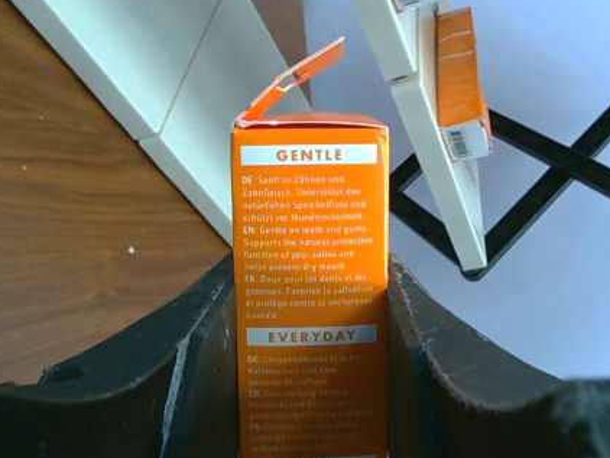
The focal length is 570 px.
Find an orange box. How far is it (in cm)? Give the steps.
Pixel: (311, 174)
Opposite edges: (236, 277), (386, 277)
Size in pixels = 386 - 236 = 150 px
Real size ≈ 3.1 cm
Depth = focal length × real size / size in pixels = 570 × 3.1 / 150 = 11.8 cm
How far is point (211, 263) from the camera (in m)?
0.519
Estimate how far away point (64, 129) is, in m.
0.383
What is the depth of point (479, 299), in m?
0.740
